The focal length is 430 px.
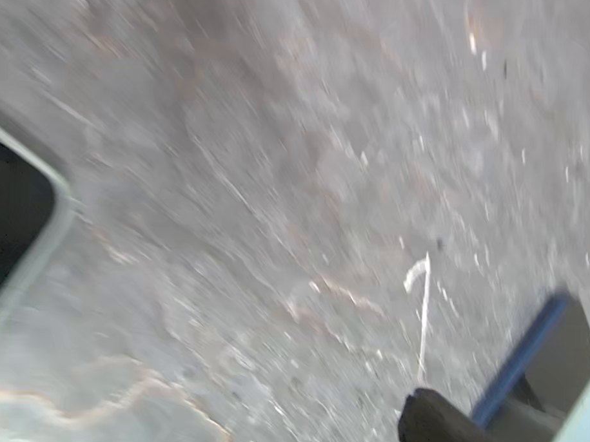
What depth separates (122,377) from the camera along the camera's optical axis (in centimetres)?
17.0

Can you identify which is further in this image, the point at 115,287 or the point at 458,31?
the point at 458,31

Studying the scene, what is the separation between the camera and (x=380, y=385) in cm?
26.4

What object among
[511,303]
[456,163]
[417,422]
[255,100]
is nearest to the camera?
[417,422]

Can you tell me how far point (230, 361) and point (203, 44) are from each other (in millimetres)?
132

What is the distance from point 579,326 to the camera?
390 millimetres

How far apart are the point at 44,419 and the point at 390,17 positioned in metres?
0.240

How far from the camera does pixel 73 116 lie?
14.5 centimetres

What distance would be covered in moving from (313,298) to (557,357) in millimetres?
234

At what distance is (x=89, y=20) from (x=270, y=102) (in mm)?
86

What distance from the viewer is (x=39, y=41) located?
13.4cm

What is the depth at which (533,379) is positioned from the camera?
0.357 metres

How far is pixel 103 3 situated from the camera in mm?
147

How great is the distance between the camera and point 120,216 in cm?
16.1

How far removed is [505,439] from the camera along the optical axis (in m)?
0.343

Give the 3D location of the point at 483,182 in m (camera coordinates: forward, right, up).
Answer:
(0.303, 0.112, 0.025)

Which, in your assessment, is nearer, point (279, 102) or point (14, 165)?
point (14, 165)

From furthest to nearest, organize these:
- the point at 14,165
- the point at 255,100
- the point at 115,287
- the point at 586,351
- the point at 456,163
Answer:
the point at 586,351 → the point at 456,163 → the point at 255,100 → the point at 115,287 → the point at 14,165

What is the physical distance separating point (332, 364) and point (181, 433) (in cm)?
8.5

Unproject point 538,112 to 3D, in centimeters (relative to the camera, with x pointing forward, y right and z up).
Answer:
(33.2, 15.7, 7.0)

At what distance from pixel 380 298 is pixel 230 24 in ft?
0.517

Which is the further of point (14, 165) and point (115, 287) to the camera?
point (115, 287)

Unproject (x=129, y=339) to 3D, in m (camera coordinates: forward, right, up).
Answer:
(0.170, -0.068, -0.045)
